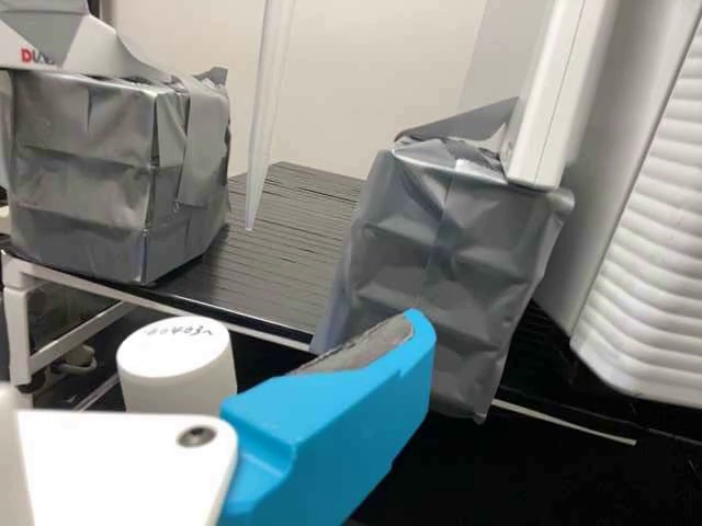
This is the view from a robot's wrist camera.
Between pixel (643, 193) and pixel (360, 124), the one lying at greater depth is pixel (360, 124).
The depth at pixel (224, 195) is 35.0 centimeters.
The depth of pixel (568, 207) is 19.4 centimeters.
Seen from the camera, pixel (566, 135) lies at a depth of 18.3 centimeters.
From where the picture was taken, pixel (407, 229) is about 21.1 centimeters away.
Pixel (568, 207) and pixel (224, 195) are 24.0 centimeters apart.
